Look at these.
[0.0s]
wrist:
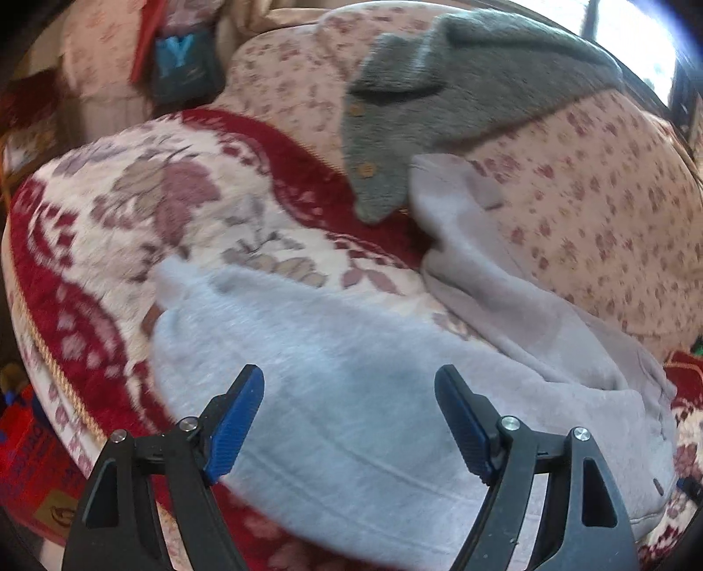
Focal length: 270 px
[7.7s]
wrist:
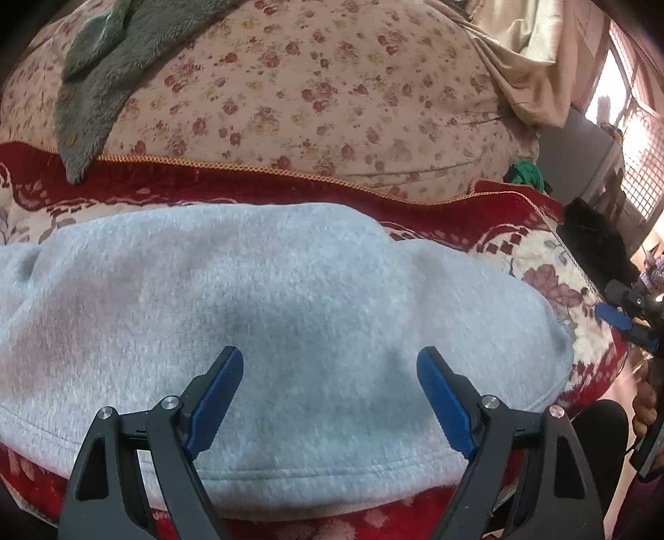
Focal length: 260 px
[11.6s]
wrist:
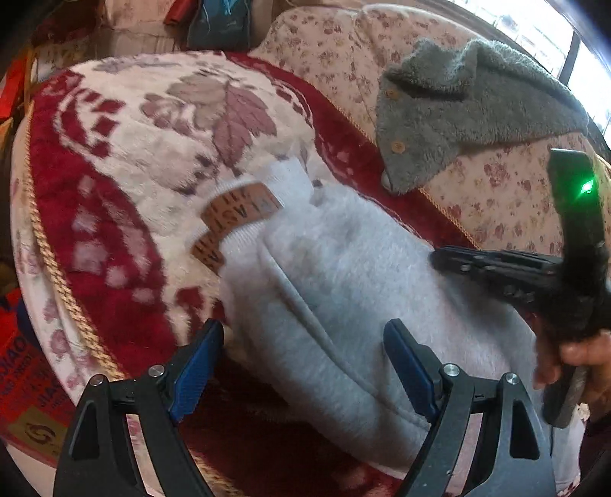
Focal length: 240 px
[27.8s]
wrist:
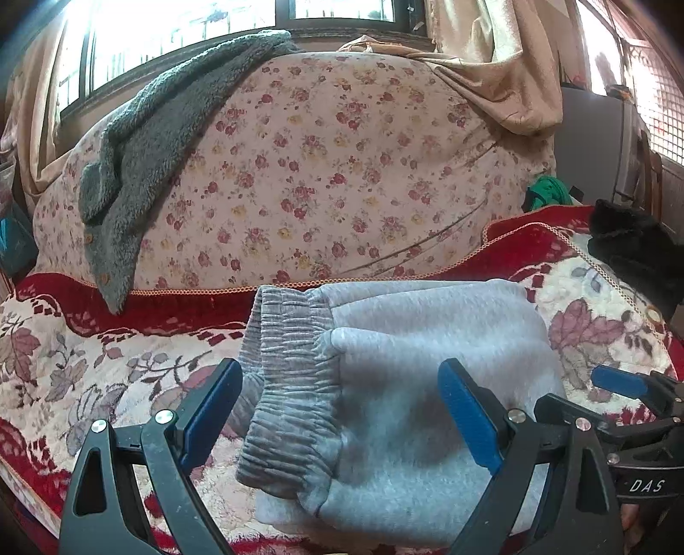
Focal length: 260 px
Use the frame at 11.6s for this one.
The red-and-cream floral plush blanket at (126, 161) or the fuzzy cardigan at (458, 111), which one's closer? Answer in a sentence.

The red-and-cream floral plush blanket is the nearer one.

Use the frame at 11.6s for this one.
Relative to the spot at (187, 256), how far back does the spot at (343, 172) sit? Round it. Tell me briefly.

Roughly 8 inches farther from the camera.

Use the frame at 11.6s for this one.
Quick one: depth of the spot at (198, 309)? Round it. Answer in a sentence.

That's 6 inches.

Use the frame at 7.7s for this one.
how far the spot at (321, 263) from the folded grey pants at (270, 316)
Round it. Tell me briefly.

Estimated: 2 inches.

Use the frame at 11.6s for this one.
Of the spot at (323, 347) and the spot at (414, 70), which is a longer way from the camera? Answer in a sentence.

The farther one is the spot at (414, 70).

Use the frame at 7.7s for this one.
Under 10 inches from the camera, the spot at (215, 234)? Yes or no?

Yes

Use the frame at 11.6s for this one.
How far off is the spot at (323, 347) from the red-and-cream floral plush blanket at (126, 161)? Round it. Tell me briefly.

About 8 inches apart.

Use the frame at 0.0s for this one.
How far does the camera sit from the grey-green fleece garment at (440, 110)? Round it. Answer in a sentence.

It's roughly 13 inches from the lens.

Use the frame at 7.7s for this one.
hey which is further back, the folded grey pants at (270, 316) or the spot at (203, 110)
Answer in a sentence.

The farther one is the spot at (203, 110).

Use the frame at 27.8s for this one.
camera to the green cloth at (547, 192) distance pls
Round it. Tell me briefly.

Roughly 19 inches from the viewpoint.

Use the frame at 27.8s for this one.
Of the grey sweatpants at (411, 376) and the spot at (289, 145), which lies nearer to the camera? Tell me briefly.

Closer: the grey sweatpants at (411, 376)

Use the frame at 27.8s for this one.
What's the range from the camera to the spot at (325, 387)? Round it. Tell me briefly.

6 inches or so.

